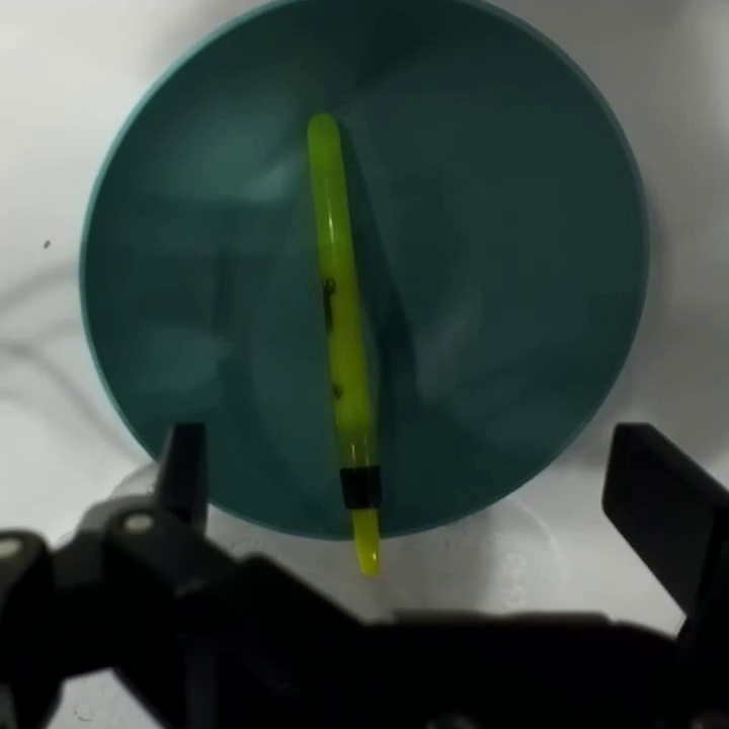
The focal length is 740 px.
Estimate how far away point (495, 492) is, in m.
0.277
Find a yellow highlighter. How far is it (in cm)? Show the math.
Position in the image: (346, 352)
Edge pixels: (323, 113), (369, 574)
Size in the image = √((369 − 323)² + (574 − 113)²) = 463 px
Physical size ≈ 16.8 cm
Depth = focal length × physical size / size in the image = 740 × 16.8 / 463 = 26.9 cm
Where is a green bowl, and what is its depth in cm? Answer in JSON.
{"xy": [495, 185], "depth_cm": 26.6}
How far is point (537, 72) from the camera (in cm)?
21.6
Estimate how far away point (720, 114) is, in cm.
28.0
